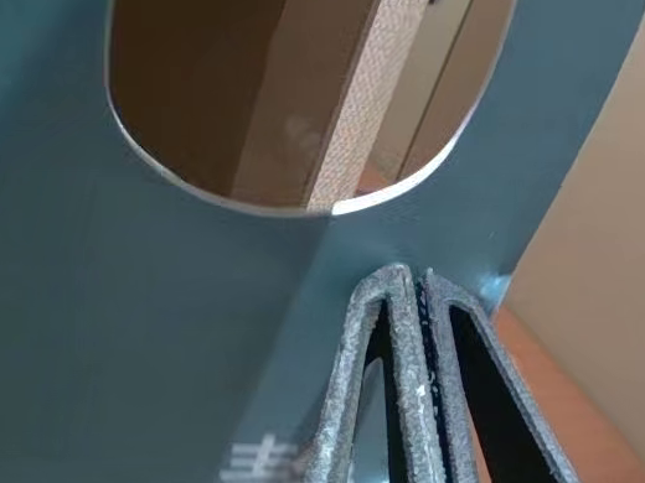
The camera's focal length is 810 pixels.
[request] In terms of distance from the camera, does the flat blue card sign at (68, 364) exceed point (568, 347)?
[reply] No.
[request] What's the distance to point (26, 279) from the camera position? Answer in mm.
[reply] 111
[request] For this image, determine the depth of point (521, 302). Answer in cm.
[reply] 102.8
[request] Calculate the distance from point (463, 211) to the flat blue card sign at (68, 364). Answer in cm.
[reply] 6.3
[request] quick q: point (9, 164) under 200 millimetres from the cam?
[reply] Yes.
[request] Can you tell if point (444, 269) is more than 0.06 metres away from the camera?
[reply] Yes.
